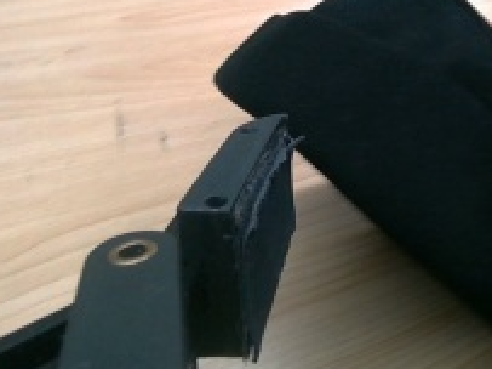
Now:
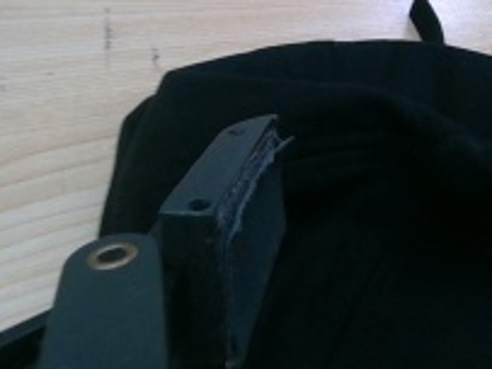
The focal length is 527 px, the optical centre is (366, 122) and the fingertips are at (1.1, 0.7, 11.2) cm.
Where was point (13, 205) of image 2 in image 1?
[46, 280]
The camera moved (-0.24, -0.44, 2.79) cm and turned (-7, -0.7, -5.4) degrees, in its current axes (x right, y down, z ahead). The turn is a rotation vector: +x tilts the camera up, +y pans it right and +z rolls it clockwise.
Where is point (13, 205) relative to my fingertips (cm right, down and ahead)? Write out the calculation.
Match in image 1: (46, 280)
Lens distortion: small
Without the rotation = (46, 280) rotated by (7, 0.7, 5.4) degrees = (53, 182)
Disparity in x = 53 - 13 = 40 px
Pixels from centre = 53 - 366 = -313 px
Depth = (focal length · move right - pixels from centre · move ahead) / disparity = (527 · (-0.24) - (-313) · 2.79) / 40 = (-126.48 - (-873.27)) / 40 = 746.79 / 40 = 18.7 cm
Right of the camera ≈ -12.7 cm
Down from the camera ≈ 3.0 cm
From the fingertips = (right, down, depth) - fingertips = (-12.7, 3.0, 18.7) - (1.1, 0.7, 11.2) = (-13.8, 2.3, 7.5) cm
Between the fingers? no
